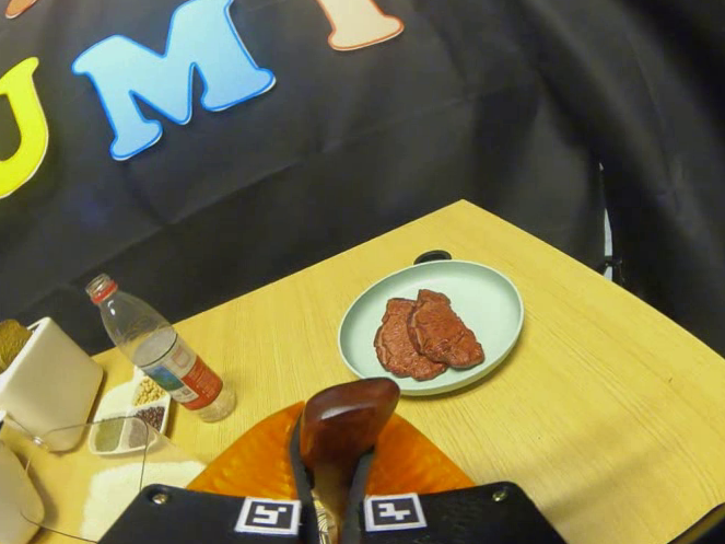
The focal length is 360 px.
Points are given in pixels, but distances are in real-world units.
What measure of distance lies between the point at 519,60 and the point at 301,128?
0.505 metres

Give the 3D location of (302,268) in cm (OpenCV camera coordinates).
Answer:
(-11.5, -0.7, 66.6)

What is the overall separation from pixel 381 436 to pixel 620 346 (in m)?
0.279

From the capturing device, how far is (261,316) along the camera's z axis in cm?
52.0

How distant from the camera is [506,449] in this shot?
0.742 feet

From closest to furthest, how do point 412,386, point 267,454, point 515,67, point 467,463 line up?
1. point 267,454
2. point 467,463
3. point 412,386
4. point 515,67

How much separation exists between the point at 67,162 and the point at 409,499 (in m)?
0.764

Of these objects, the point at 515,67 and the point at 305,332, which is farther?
the point at 515,67

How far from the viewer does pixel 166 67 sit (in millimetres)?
465

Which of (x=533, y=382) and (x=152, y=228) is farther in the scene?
(x=152, y=228)

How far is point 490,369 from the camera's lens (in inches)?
11.33

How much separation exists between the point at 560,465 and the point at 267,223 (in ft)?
1.955

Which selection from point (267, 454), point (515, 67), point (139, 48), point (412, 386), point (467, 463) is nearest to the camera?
point (267, 454)

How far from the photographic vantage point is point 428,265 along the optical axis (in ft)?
1.447

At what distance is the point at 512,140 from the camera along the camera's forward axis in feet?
2.107

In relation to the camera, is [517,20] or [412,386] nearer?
[412,386]

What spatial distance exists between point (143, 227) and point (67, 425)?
0.442m

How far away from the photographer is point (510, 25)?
0.531 m

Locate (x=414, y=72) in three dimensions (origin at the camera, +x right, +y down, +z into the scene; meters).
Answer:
(0.109, -0.422, 0.560)

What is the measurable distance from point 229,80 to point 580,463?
2.452 feet

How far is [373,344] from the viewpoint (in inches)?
14.61

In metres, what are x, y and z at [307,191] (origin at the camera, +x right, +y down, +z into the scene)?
(-0.097, -0.165, 0.611)

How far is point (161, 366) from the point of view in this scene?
0.303 m
